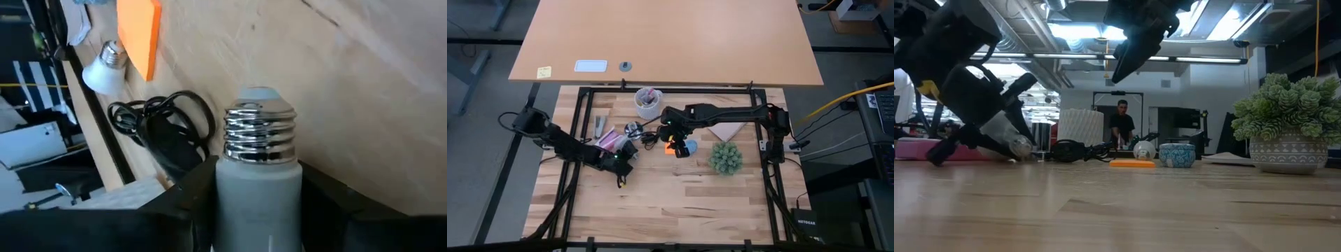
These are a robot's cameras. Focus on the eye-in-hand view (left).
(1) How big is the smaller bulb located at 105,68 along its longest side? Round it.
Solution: 6 centimetres.
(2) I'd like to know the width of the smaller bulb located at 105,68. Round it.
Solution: 4 centimetres.
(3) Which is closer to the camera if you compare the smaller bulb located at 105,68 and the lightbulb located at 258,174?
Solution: The lightbulb.
